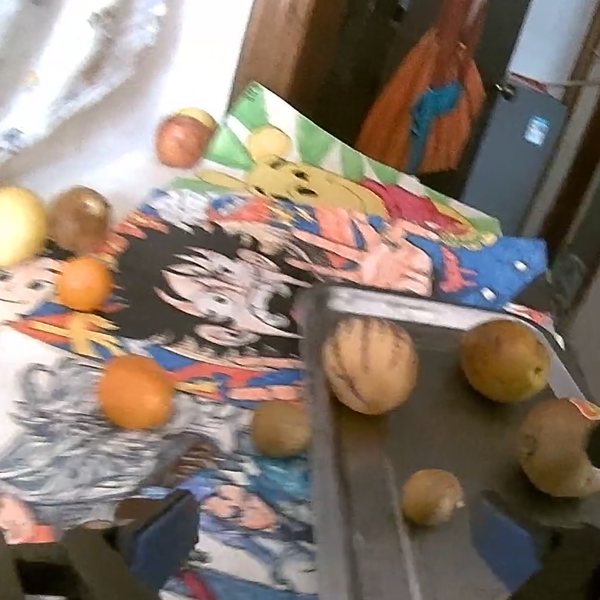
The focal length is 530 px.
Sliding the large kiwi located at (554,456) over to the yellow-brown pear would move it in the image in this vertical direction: up.
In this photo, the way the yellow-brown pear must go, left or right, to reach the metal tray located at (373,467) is left.
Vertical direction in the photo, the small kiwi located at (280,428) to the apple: up.
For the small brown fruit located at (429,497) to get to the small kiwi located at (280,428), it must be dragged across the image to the left.
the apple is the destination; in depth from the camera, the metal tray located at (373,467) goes farther
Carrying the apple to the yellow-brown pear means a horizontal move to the right in the frame.
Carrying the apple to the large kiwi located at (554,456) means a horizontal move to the right in the frame.
